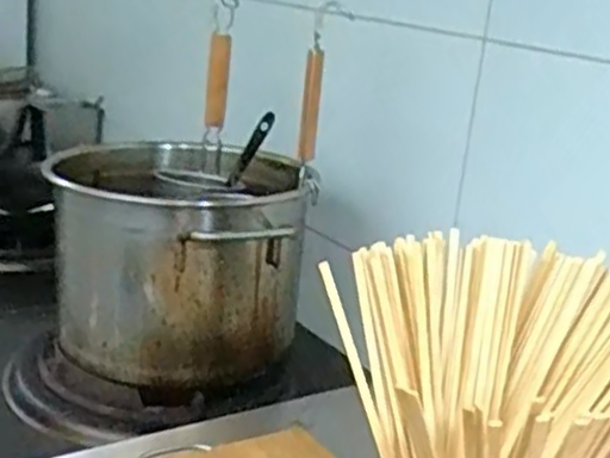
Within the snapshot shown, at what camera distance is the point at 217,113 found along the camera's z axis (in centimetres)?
107.5

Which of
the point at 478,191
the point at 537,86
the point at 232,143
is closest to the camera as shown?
the point at 537,86

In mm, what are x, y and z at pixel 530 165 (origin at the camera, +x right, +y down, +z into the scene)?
(245, -69, 921)

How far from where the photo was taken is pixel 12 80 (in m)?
1.612

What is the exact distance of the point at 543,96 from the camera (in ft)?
2.827

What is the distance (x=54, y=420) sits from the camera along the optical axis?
0.909 metres

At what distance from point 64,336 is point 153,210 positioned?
8.27 inches

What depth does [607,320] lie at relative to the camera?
45.5cm

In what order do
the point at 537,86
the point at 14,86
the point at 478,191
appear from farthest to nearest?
1. the point at 14,86
2. the point at 478,191
3. the point at 537,86

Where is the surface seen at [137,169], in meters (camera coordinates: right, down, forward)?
(-0.211, -0.074, 1.051)

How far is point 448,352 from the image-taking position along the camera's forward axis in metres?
0.478

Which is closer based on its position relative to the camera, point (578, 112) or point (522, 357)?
point (522, 357)

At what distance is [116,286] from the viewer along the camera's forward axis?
2.982 feet

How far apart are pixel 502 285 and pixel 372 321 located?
8.3 cm

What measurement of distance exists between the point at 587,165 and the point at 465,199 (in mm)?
136

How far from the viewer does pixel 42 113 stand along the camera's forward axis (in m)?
1.616

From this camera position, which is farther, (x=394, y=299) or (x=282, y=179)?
(x=282, y=179)

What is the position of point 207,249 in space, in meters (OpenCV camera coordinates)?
(-0.099, 0.021, 0.848)

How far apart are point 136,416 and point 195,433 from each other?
0.147 m

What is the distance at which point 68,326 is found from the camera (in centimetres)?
95.0

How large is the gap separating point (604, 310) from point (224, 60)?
0.693m

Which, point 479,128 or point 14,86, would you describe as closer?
point 479,128

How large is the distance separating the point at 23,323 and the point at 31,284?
63mm
